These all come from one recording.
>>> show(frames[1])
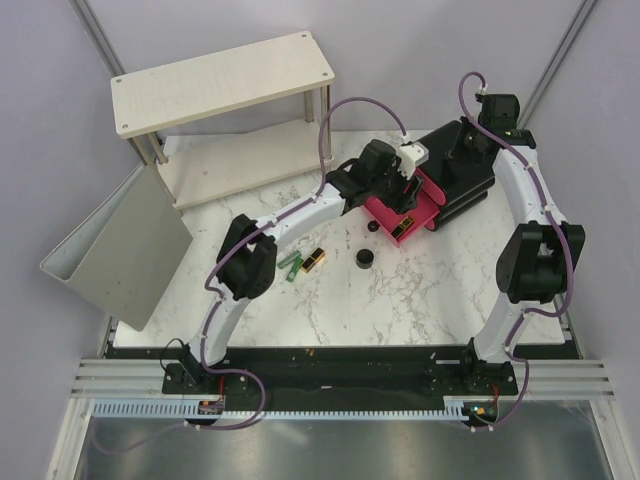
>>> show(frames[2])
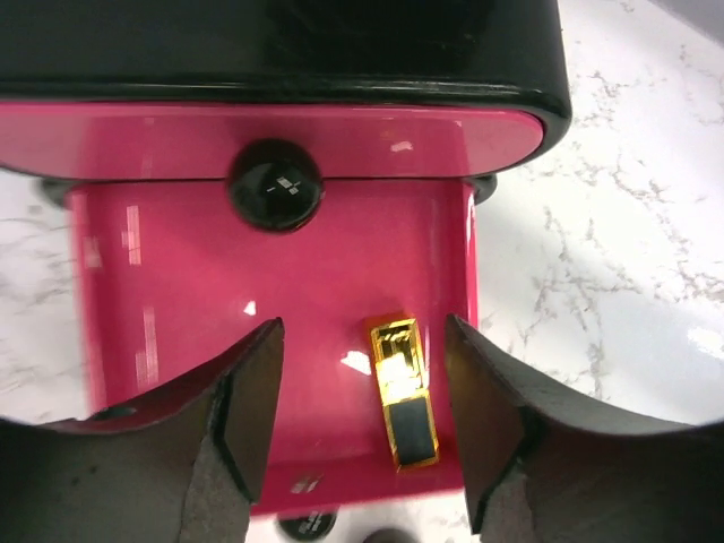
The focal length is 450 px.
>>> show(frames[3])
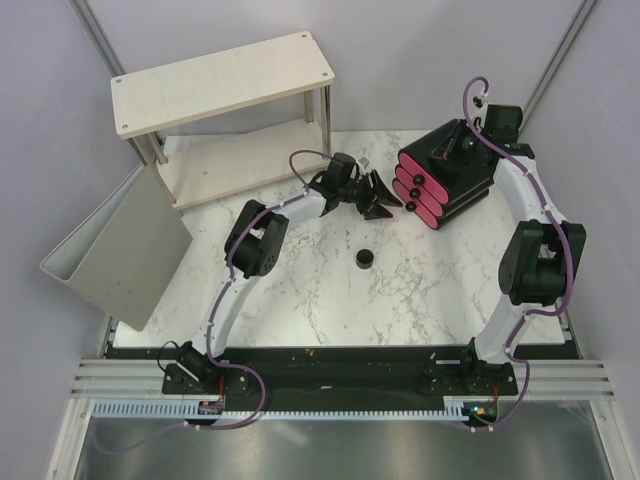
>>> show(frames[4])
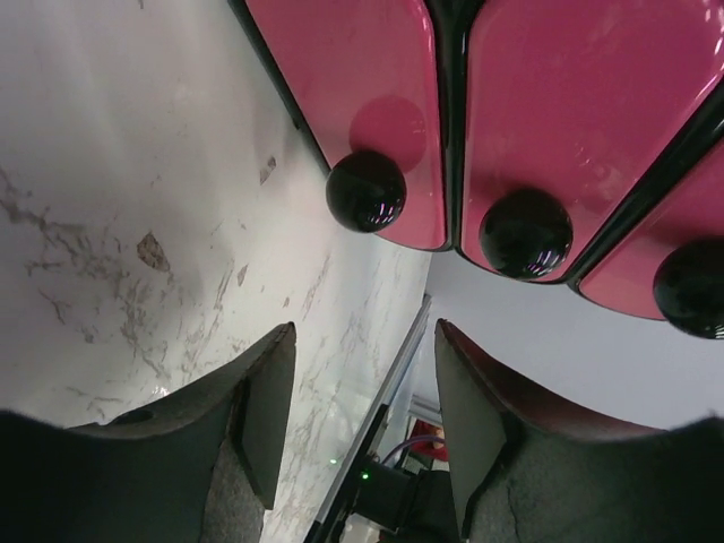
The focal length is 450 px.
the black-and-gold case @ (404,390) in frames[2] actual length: 7.3cm
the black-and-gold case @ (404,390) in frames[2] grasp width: 2.3cm
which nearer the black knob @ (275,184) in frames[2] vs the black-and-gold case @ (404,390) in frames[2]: The black knob
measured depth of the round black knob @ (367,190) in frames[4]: 15.7cm
